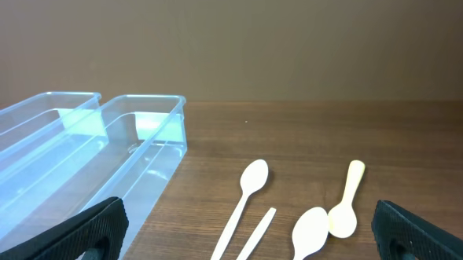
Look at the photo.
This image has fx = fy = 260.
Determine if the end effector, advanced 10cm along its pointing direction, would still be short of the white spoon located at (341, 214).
Yes.
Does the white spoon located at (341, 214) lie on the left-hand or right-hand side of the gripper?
Right.
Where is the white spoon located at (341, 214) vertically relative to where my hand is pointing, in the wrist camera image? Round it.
Down 17cm.
